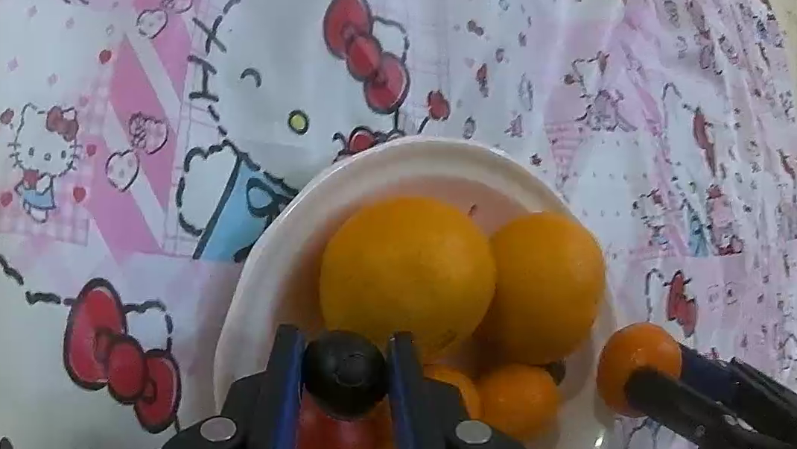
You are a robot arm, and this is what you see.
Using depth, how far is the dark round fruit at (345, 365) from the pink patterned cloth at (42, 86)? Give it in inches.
4.9
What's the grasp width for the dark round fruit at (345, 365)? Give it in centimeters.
2.2
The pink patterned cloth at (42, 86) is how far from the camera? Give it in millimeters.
120
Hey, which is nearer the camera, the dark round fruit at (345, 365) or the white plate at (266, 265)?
dark round fruit
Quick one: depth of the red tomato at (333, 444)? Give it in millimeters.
139
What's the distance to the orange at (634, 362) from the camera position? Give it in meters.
0.157
